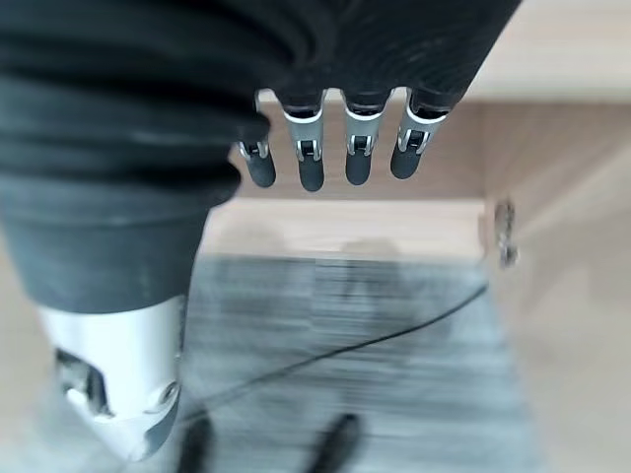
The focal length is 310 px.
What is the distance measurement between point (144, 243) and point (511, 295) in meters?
0.473

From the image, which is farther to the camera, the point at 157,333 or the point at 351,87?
the point at 157,333

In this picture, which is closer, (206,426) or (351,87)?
(351,87)

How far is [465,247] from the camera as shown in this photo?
53.2 centimetres

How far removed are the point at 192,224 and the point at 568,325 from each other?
402 mm

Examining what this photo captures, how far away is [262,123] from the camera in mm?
65

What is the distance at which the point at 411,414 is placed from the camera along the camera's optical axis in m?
0.535

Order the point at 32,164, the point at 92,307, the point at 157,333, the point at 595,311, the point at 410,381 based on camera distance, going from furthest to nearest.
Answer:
the point at 410,381 → the point at 595,311 → the point at 157,333 → the point at 92,307 → the point at 32,164

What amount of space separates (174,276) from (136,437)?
11.3cm

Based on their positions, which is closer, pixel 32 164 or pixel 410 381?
pixel 32 164

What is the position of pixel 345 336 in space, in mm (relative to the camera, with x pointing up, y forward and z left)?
(-160, 583, -84)

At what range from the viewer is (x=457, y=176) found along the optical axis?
1.773ft

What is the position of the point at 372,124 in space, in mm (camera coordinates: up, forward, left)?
(53, 129, -30)

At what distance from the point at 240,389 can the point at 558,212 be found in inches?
21.65

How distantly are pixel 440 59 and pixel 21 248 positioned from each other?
9.3cm

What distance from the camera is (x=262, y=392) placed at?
577mm

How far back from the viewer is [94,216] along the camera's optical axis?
55 mm

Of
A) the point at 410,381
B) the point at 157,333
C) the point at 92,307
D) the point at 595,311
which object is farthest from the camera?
the point at 410,381

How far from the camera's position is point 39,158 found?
0.052 metres

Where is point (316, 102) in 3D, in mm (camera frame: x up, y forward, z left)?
(46, 96, -5)

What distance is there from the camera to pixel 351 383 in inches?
22.06

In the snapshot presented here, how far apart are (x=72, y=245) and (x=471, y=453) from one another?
644 mm

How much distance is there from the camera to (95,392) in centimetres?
13.1
